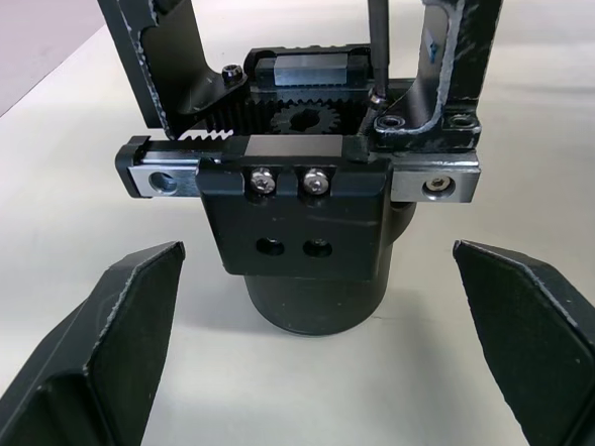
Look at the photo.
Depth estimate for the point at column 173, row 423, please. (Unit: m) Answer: 0.101 metres
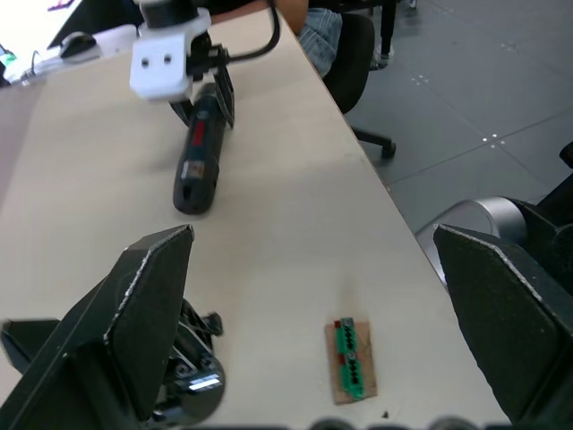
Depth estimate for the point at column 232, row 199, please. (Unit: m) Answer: 0.313 metres
